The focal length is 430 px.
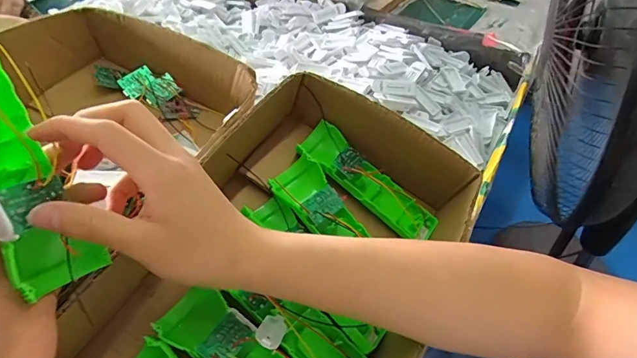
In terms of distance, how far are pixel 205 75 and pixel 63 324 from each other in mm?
266

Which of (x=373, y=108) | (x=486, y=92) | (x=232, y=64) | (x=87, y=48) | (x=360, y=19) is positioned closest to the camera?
(x=373, y=108)

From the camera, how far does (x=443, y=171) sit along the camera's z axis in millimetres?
422

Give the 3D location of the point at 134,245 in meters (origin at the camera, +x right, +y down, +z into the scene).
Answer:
(-0.104, 0.038, 0.257)

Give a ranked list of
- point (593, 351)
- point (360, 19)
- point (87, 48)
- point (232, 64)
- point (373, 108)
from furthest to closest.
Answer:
point (360, 19) > point (87, 48) > point (232, 64) > point (373, 108) > point (593, 351)

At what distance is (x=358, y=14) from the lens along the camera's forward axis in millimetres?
698

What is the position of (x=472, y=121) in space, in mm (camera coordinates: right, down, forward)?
(199, -74, 531)

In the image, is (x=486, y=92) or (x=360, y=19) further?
(x=360, y=19)

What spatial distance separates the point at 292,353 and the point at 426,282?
131mm

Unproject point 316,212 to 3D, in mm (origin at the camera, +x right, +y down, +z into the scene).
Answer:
(-1, 31, 388)

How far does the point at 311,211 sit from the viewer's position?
0.389 meters

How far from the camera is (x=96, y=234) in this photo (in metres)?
0.258

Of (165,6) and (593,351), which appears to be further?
(165,6)

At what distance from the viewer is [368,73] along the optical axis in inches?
21.46

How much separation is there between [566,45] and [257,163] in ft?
1.207

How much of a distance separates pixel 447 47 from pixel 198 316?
534 millimetres

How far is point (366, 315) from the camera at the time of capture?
0.965ft

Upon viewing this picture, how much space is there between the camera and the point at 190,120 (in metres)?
0.473

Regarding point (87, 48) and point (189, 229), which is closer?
point (189, 229)

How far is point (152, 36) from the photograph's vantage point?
467 mm

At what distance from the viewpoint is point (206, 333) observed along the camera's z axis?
1.134 feet

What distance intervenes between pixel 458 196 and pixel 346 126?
0.137 metres

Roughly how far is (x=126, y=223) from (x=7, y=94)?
110 millimetres
